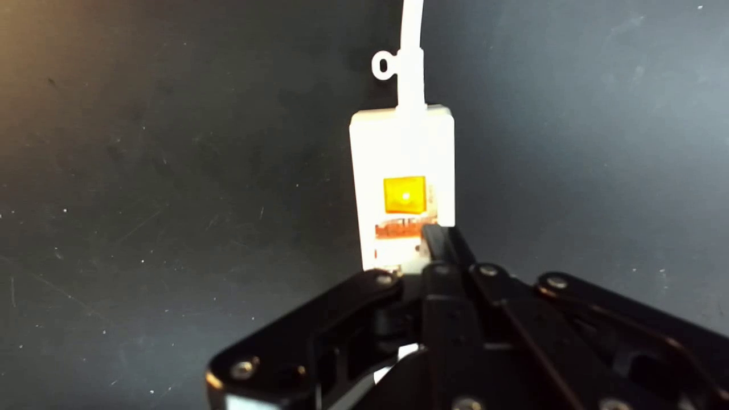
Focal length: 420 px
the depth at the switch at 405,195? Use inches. 7.9 in
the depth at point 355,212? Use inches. 10.1 in
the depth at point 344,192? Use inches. 9.9 in
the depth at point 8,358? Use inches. 12.5 in
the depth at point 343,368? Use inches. 4.3 in
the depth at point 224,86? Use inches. 9.1 in
